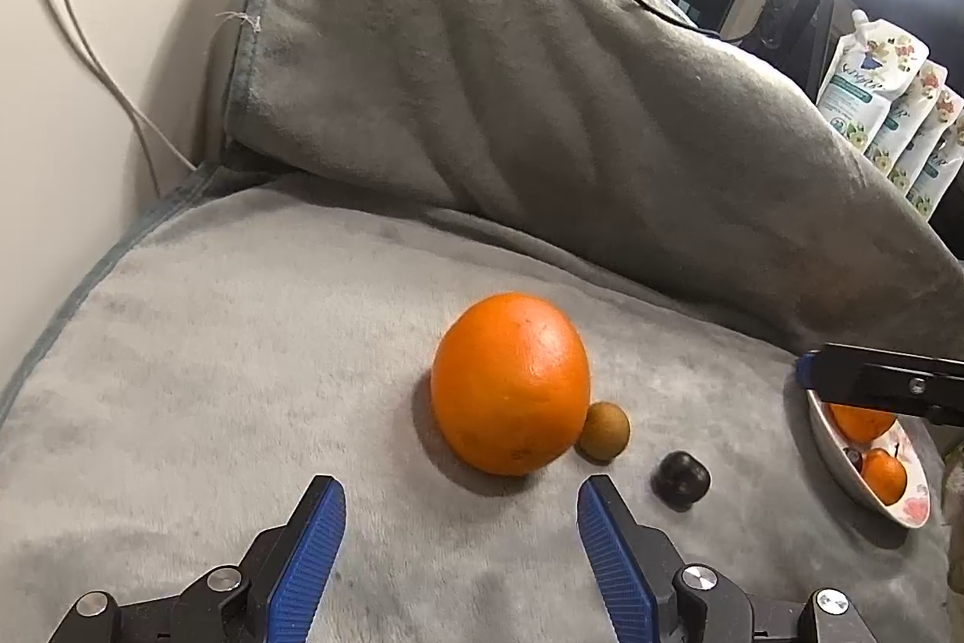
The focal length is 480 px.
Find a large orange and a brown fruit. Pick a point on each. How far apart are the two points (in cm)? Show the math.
Large orange: pixel (512, 360), depth ~ 16.5 cm
Brown fruit: pixel (607, 431), depth ~ 20.6 cm
Gap across the image ~ 5.8 cm
Depth gap = 20.6 - 16.5 = 4.1 cm
Straight-line distance = sqrt(gap across the image**2 + depth gap**2) = sqrt(5.8**2 + 4.1**2) = 7.1 cm
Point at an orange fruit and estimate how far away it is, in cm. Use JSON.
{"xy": [854, 424], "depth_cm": 27.0}
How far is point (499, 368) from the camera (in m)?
0.164
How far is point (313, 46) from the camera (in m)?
0.223
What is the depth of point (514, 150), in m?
0.279
